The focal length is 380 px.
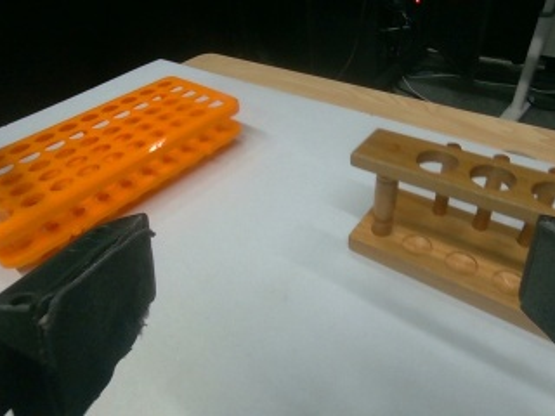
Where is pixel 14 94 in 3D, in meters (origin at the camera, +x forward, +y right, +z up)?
(1.056, -0.712, 0.309)

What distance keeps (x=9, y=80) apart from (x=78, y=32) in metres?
0.25

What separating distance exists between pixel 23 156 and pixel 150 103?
124 millimetres

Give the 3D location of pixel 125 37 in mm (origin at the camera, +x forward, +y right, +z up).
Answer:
(1282, -505, 572)

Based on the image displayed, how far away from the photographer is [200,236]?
30.8cm

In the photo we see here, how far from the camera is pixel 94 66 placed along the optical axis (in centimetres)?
122.2

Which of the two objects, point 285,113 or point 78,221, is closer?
point 78,221

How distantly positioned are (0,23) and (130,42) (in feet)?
1.28

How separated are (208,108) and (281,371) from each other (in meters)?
0.26

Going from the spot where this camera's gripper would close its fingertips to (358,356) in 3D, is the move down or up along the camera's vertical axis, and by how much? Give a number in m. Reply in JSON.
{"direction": "down", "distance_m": 0.080}

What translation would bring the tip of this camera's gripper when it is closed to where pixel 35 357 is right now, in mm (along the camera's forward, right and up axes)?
(-54, -51, -16)

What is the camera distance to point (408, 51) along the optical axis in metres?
1.85

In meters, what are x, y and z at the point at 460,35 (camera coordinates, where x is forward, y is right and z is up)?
(1.581, 0.793, 0.748)

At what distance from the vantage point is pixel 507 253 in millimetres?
238

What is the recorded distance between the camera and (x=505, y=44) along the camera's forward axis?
1.82m

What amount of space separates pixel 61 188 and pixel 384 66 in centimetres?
167.2

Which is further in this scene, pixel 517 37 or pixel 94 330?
pixel 517 37

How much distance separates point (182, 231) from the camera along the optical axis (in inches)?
12.40

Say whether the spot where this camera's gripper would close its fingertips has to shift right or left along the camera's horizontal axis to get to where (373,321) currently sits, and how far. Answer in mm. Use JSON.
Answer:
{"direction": "right", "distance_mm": 45}

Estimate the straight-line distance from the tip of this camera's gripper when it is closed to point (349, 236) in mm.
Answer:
162

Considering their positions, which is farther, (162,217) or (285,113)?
(285,113)

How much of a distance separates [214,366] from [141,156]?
186 millimetres

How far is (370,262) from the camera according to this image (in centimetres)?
26.6

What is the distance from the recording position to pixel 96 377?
6.8cm

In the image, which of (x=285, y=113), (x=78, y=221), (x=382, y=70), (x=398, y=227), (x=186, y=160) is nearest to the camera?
(x=398, y=227)

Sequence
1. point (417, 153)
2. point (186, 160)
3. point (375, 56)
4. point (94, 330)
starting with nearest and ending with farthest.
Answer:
point (94, 330), point (417, 153), point (186, 160), point (375, 56)

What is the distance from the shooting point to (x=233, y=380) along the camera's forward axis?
0.22 m
